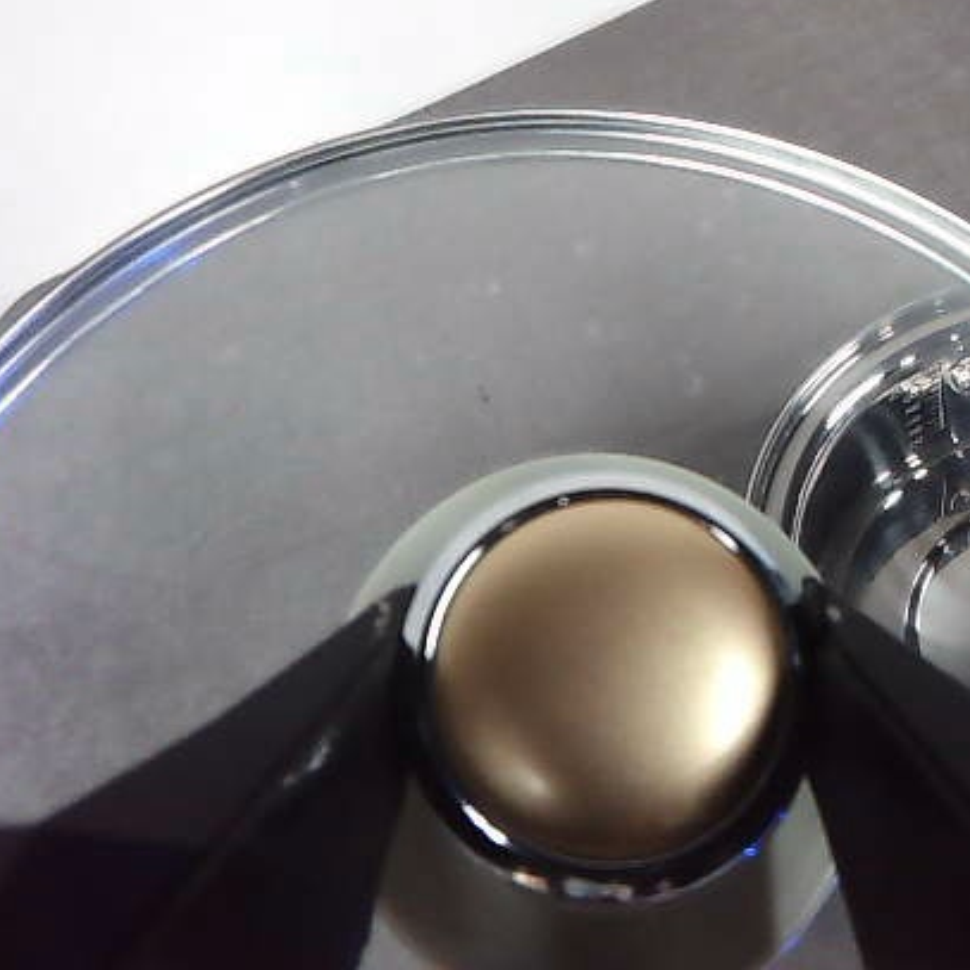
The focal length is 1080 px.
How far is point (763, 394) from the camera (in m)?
0.596
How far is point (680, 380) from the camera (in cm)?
61.8
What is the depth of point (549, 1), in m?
0.790
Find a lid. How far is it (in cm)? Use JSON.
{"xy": [156, 492], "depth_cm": 69.1}
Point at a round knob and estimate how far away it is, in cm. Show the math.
Location: (613, 661)
Edge pixels: (565, 856), (649, 498)
Size in the image = √((649 − 565)² + (856 − 498)²) = 368 px
Physical size ≈ 3.6 cm
Depth = focal length × physical size / size in the image = 1080 × 3.6 / 368 = 10.6 cm
